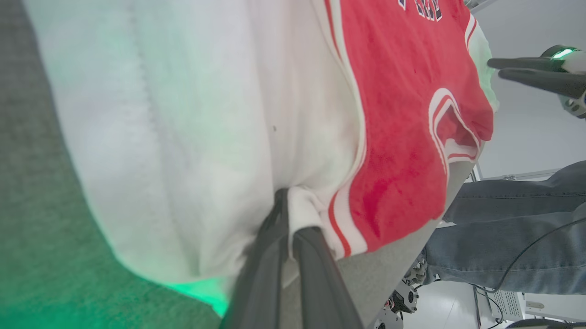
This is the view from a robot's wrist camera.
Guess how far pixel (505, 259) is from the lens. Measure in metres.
About 0.451 m.
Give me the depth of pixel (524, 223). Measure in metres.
About 0.450 m.
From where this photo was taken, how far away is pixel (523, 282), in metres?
About 0.433 m.
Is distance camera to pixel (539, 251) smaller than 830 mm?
Yes.
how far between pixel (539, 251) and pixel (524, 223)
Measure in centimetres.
About 5.9 cm.
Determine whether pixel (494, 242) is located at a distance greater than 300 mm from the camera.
Yes.
